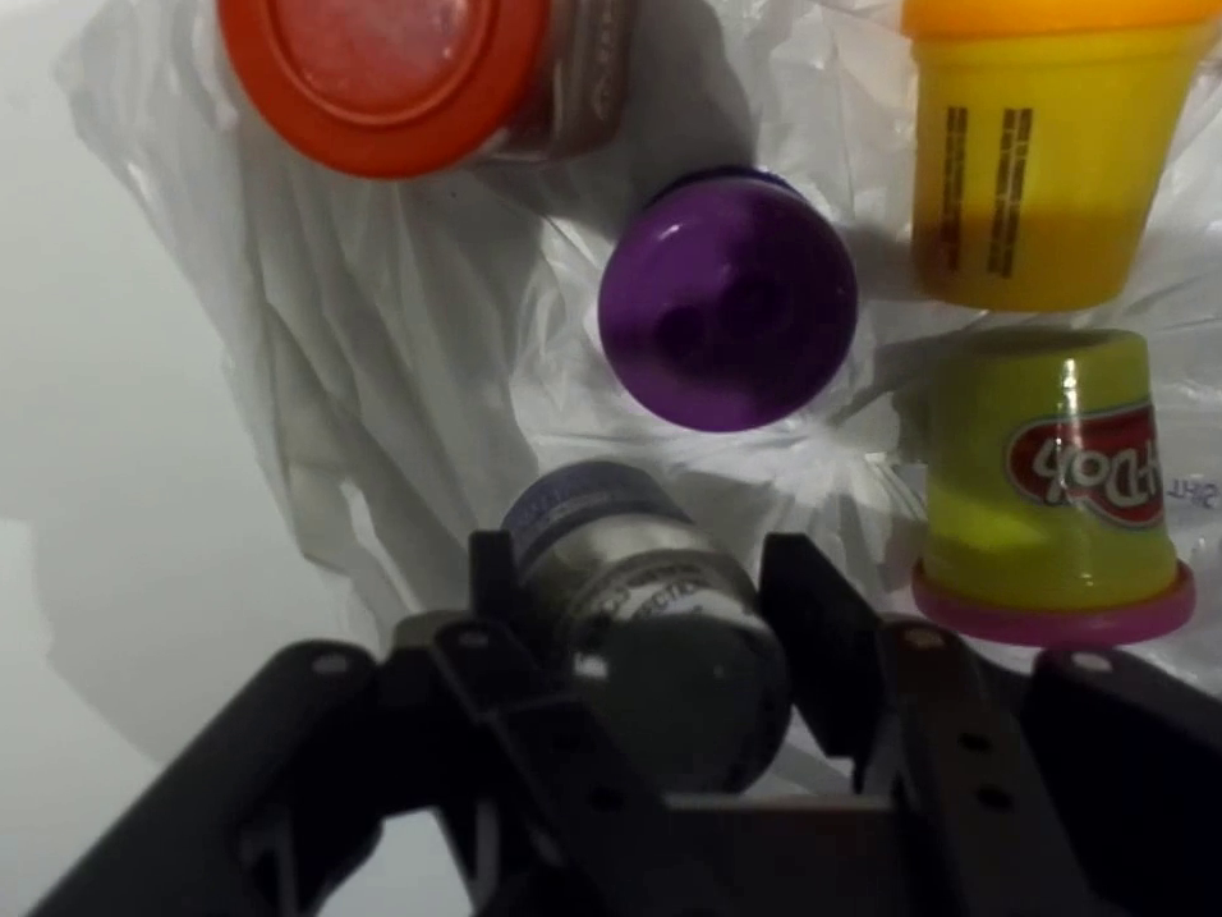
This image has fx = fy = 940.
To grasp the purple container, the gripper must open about 2 inches.
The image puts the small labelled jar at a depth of 5 inches.
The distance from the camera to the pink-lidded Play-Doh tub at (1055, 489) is 7 inches.
